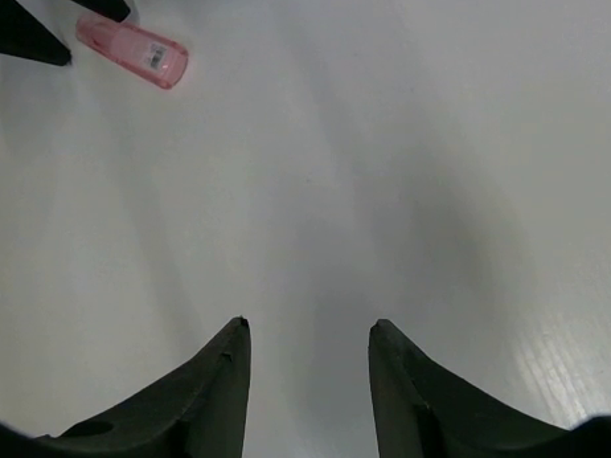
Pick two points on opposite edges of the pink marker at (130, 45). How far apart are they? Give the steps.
Real size ≈ 2.6 cm
Endpoints: (121, 65), (140, 27)
Size in pixels = √((140 - 121)² + (65 - 27)²) = 42 px
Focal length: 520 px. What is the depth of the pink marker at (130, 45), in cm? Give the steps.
Distance from the camera = focal length · real size / size in pixels = 520 · 2.6 / 42 = 32.2 cm
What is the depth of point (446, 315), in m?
0.243
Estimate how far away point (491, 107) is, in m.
0.249
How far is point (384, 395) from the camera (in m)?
0.119
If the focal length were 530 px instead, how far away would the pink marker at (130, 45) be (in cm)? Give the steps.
Distance from the camera = focal length · real size / size in pixels = 530 · 2.6 / 42 = 32.8 cm
